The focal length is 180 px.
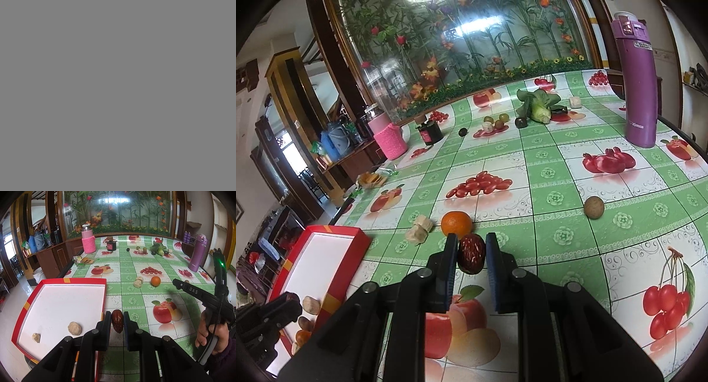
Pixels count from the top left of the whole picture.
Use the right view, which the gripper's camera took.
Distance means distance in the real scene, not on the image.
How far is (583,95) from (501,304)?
1.917 feet

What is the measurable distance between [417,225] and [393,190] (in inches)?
6.99

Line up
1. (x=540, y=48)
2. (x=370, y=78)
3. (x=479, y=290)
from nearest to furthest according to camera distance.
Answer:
(x=479, y=290), (x=540, y=48), (x=370, y=78)

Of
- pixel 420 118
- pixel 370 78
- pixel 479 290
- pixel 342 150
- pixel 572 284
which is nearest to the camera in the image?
pixel 572 284

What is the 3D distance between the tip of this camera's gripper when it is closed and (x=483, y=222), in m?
0.077

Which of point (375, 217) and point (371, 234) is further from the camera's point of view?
point (375, 217)

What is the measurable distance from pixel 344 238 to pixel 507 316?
309mm

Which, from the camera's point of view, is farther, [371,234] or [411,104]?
[411,104]

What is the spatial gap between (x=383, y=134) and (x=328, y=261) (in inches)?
14.87

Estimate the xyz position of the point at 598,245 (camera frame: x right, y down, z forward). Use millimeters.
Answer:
(115, 47, 127)

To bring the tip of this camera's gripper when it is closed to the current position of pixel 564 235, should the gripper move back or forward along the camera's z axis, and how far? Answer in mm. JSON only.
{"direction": "forward", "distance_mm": 23}

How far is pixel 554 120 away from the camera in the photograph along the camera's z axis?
35.0 cm

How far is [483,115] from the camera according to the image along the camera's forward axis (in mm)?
521

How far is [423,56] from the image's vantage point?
1.013 meters

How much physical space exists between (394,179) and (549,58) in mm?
1320

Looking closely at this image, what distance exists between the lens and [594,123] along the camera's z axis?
0.284 meters

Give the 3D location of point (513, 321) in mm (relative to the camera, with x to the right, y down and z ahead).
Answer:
(33, 98, 111)

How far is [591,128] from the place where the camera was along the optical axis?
0.272 m

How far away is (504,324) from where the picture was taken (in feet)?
0.362

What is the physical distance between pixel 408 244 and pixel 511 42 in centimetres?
138.0

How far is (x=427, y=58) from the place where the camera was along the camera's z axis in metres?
1.019

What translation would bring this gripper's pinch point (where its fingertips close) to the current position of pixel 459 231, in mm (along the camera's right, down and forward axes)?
(-12, 2, 52)

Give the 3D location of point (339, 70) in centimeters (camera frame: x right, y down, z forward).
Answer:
(-119.5, -113.7, 103.6)

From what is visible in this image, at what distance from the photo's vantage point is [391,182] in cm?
39.9

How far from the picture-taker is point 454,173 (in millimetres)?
312

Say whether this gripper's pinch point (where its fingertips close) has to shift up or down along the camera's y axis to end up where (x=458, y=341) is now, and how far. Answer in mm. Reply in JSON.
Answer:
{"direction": "down", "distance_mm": 82}

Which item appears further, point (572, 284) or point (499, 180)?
point (499, 180)
